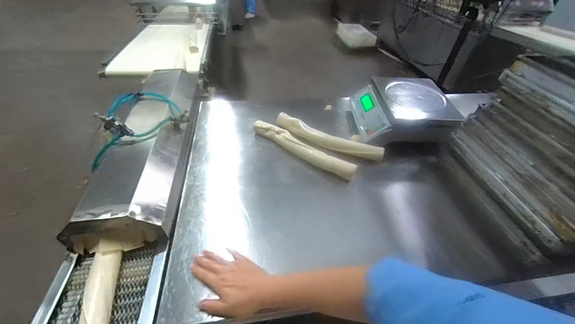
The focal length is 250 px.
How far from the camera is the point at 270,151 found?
83.1 cm

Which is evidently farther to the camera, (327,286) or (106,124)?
(106,124)

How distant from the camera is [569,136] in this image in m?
0.475

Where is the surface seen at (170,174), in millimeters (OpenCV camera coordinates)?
(-302, 32, 649)

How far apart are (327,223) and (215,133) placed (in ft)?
1.656

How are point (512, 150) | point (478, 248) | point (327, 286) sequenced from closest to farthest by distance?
1. point (327, 286)
2. point (512, 150)
3. point (478, 248)

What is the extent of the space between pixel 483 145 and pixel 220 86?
2.015 metres

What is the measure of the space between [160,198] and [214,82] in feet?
5.871

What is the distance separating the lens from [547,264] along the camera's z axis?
55.2 cm

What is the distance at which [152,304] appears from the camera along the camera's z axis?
484mm

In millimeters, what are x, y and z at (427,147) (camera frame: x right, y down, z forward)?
(444, -46, 797)

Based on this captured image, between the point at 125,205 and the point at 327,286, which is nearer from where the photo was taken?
the point at 327,286

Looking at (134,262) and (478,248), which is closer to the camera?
(134,262)

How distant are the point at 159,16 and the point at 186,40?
0.712 m

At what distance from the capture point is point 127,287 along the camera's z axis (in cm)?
50.1

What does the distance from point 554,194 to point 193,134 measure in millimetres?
961

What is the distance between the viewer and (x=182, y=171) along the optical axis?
2.346ft

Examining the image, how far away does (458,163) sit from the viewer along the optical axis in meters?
0.718

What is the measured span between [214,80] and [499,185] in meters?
2.083

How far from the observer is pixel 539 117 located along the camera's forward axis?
1.669 feet

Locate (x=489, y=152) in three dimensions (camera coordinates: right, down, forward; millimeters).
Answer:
(514, -24, 639)

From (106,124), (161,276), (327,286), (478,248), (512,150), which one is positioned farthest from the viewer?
(106,124)

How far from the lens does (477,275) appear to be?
0.686 metres
